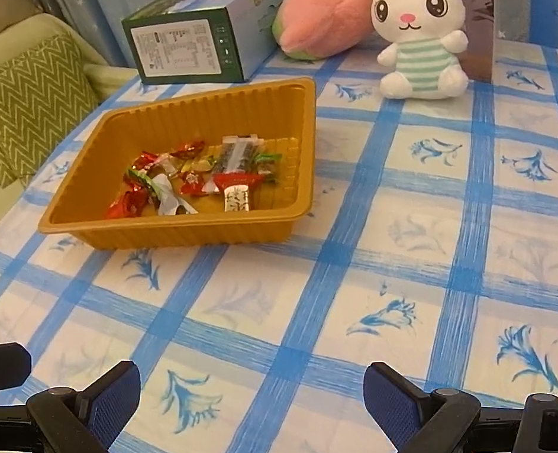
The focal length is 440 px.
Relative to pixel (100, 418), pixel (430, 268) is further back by 11 inches.
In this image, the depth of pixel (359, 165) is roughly 18 inches.
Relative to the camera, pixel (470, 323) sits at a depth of 12 inches.
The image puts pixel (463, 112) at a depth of 20 inches.
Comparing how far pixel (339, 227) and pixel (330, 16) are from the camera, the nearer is pixel (339, 227).
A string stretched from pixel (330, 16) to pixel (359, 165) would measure 11 inches.
